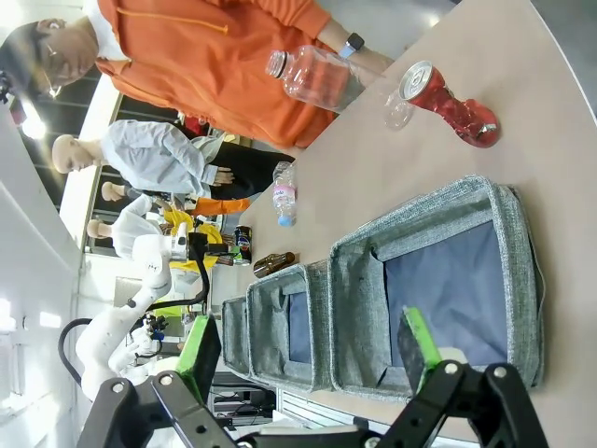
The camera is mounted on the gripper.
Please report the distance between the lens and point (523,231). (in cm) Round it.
Roughly 26 cm.
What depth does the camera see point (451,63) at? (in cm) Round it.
Looks like 41 cm.
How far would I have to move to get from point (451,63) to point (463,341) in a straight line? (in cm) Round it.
Close to 38 cm.
